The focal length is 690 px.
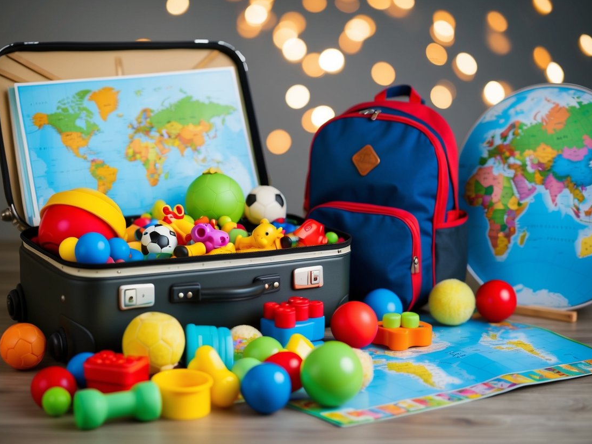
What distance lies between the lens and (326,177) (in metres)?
1.57

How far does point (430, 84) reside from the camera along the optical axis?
2.43 metres

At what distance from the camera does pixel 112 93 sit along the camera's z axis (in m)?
1.69

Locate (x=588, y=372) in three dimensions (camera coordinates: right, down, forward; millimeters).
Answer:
(485, 250, 1147)

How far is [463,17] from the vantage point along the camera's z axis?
2.38 metres

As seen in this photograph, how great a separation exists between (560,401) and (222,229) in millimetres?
764

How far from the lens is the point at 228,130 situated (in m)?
1.78

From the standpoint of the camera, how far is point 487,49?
2.40 meters

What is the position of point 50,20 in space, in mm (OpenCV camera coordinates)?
(-800, -658, 2234)

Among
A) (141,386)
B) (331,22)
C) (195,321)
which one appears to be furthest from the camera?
(331,22)

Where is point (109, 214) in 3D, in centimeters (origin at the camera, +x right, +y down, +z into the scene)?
(-35, -1, 128)

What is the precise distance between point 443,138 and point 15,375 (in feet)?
3.14

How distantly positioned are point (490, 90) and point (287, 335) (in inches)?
61.8

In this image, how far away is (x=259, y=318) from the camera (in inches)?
49.5

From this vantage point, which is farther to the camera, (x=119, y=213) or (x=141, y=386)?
(x=119, y=213)

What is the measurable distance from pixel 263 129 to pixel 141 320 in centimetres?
150

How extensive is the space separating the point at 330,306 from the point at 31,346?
21.4 inches

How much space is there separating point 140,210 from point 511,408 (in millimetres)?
990

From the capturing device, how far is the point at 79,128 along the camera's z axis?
64.6 inches

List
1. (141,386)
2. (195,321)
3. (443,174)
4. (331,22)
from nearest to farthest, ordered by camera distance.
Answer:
(141,386) < (195,321) < (443,174) < (331,22)

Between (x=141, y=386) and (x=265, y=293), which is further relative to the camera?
(x=265, y=293)

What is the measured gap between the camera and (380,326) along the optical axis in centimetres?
129
